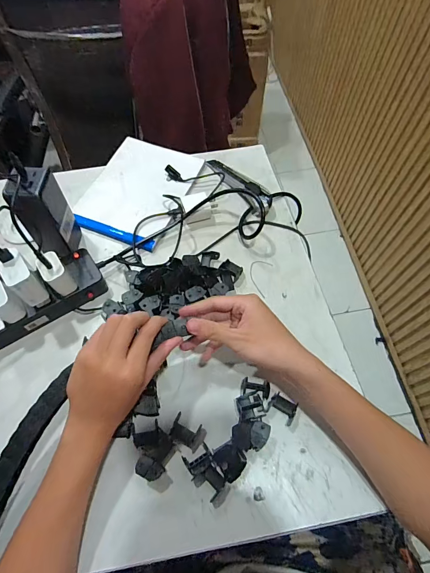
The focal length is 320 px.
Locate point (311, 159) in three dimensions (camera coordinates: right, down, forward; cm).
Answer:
(54.5, -72.2, 192.9)

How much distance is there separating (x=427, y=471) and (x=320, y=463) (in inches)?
4.11

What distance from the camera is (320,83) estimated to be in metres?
1.788

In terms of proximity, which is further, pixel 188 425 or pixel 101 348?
pixel 188 425

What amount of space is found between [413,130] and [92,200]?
1094 millimetres

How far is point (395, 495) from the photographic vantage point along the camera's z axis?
0.340 meters

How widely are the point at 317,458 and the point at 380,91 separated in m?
1.393

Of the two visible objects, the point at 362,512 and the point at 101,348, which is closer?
the point at 101,348

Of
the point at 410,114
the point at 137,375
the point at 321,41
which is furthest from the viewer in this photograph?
the point at 321,41

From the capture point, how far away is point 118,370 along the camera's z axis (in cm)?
29.2

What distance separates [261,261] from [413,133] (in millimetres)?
959

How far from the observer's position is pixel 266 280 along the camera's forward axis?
50.2cm

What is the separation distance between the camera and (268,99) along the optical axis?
205.9cm

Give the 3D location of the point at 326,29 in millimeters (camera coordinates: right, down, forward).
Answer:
(534, -1242, 1671)

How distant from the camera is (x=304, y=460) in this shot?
1.246 ft

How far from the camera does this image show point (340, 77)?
1575mm

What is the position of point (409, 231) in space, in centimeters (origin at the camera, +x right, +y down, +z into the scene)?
(67.7, -19.0, 118.4)

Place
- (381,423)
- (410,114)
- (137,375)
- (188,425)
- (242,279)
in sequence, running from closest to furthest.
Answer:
1. (137,375)
2. (381,423)
3. (188,425)
4. (242,279)
5. (410,114)

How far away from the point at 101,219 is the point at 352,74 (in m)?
1.451

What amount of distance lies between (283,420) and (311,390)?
74 mm

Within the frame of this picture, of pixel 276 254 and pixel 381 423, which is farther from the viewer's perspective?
pixel 276 254

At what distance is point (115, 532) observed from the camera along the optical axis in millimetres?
334

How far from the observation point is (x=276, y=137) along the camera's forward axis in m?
2.039
